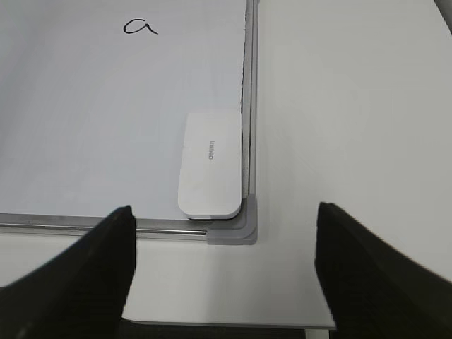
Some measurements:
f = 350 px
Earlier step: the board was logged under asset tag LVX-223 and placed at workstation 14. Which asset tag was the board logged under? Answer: The board was logged under asset tag LVX-223.
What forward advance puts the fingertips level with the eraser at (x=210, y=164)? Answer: Roughly 0.215 metres.
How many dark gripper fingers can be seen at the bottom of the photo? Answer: There are two dark gripper fingers.
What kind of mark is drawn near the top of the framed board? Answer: A small black looped squiggle
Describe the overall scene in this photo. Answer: A whiteboard with a grey frame lies on a white surface, with a white rounded rectangular block resting on it near one corner. A short black squiggle is drawn on the board. Two dark gripper fingers reach in from the bottom of the view.
